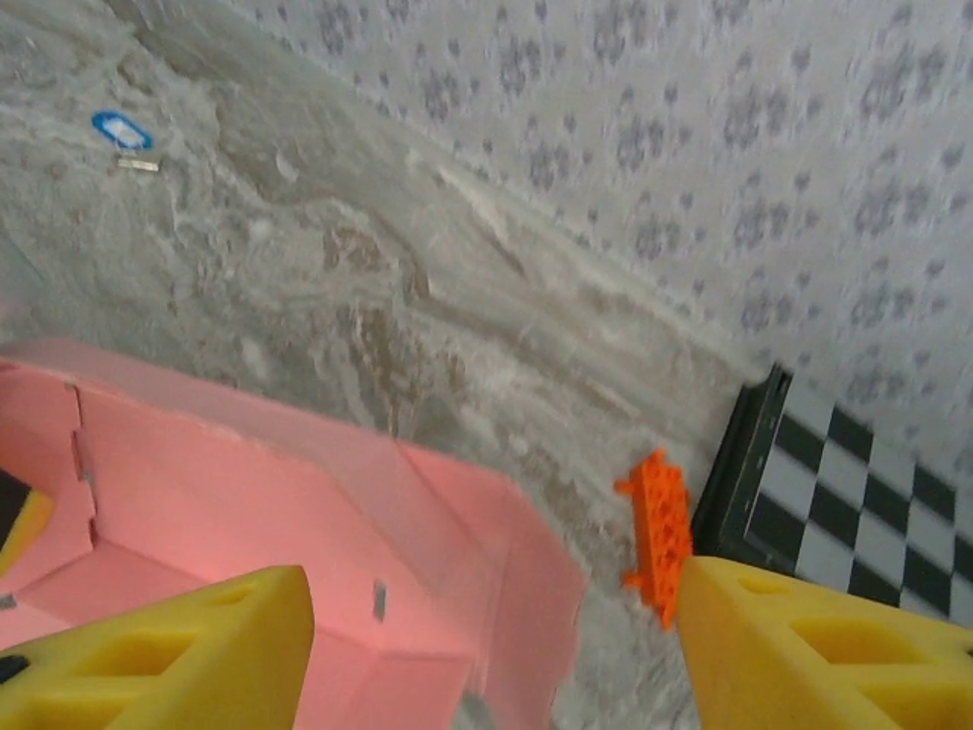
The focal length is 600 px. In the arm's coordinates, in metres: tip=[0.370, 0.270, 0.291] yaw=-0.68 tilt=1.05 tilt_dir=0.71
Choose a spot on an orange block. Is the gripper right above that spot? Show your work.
Orange block: pixel (654, 485)
Spot straight below the gripper: (370, 686)
Error right in the image ≈ 0.193 m
Error up in the image ≈ 0.134 m
Image right, in the arm's axes = (cos(yaw), sin(yaw)) = (cos(-0.68), sin(-0.68)) = (0.778, -0.629)
Image up, in the arm's axes = (-sin(yaw), cos(yaw)) = (0.629, 0.778)
Move = error right * image right + error up * image up = 0.193 * (0.778, -0.629) + 0.134 * (0.629, 0.778) = (0.234, -0.017) m
New position = tip + move = (0.370, 0.270) + (0.234, -0.017) = (0.604, 0.253) m
Distance to move = sqrt(0.234^2 + (-0.017)^2) = 0.235 m
Lined up (within 0.02 m)? 0.235 >= 0.02, so no
